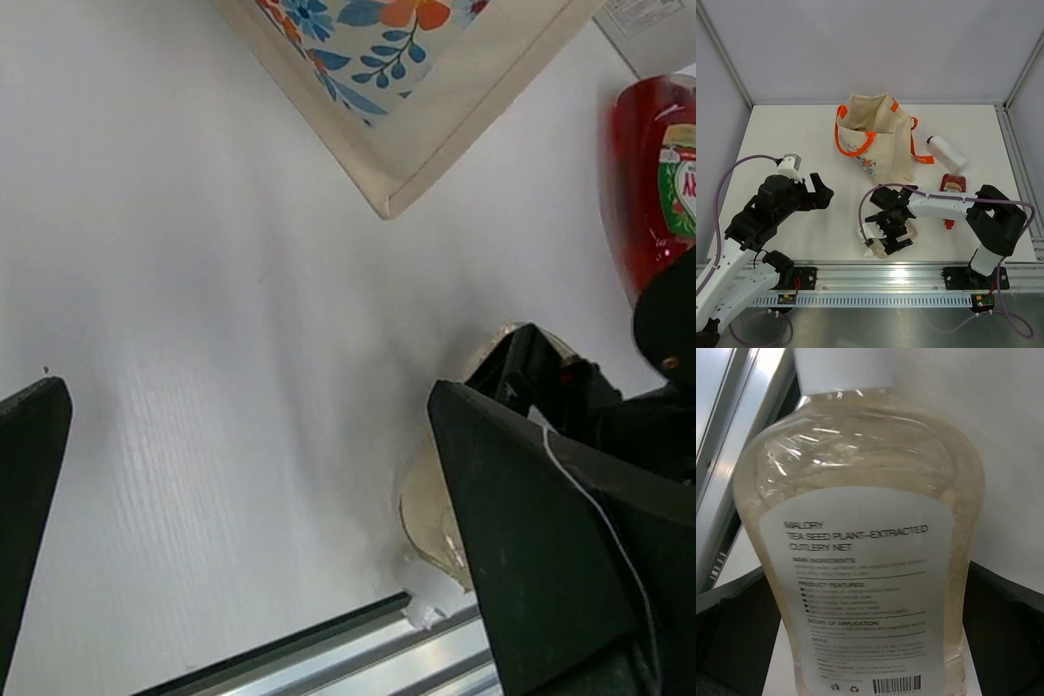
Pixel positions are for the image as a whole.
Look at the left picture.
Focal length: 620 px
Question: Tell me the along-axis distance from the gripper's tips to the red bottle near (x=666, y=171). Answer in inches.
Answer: 11.6 inches

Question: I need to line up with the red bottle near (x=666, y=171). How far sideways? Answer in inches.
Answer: right 11.7 inches

